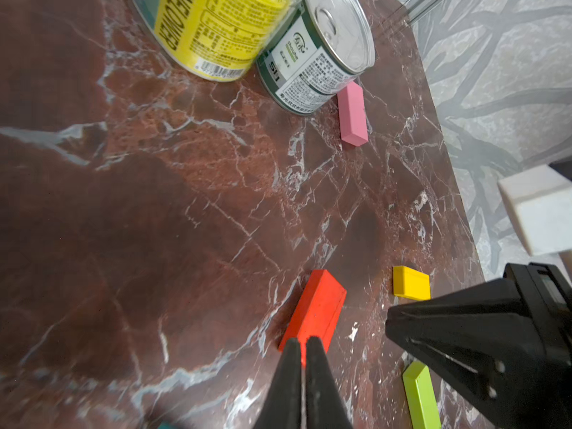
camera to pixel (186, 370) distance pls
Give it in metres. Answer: Approximately 0.129 metres.
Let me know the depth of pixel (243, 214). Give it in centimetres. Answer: I'd say 16.4 centimetres.
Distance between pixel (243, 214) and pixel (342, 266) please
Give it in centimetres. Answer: Around 10.3 centimetres, point to point.
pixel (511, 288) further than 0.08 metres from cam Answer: yes
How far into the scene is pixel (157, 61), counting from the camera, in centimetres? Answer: 14.9 centimetres or so.
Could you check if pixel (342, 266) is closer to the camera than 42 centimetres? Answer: yes
